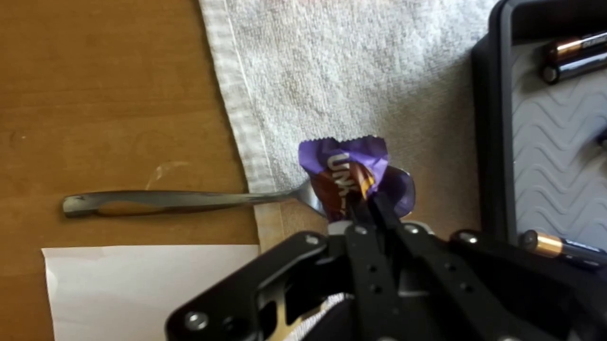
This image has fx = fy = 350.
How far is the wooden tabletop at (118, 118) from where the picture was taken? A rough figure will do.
21 cm or so.

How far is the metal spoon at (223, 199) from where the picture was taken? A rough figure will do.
21 cm or so.

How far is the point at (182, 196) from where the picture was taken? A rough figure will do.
21 cm or so.

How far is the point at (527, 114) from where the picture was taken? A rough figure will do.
21 cm or so.

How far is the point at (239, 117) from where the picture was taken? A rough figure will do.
21 cm or so.

